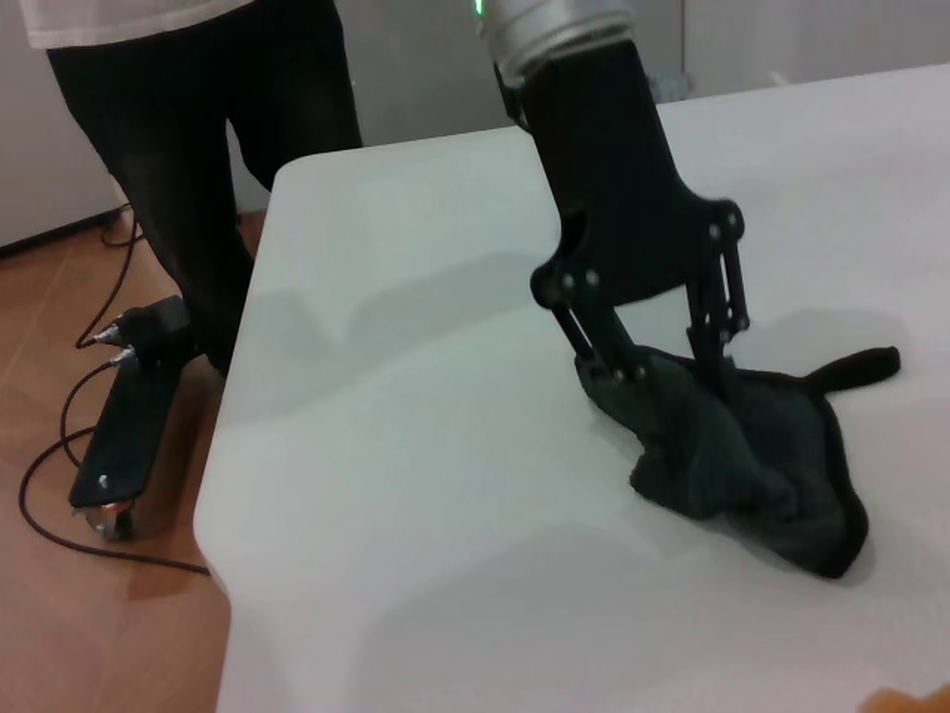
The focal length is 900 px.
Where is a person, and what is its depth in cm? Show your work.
Position in the image: (195, 135)
Endpoints: (122, 188), (347, 63)
Span in the image = √((347 - 122)² + (188 - 63)²) = 257 px
True span ≈ 37.9 cm
Distance = focal length × true span / span in the image = 900 × 37.9 / 257 = 132.7 cm
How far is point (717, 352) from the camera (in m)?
0.376
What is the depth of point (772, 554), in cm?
34.3
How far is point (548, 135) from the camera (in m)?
0.328
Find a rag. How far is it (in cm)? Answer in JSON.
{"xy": [748, 452], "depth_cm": 34.8}
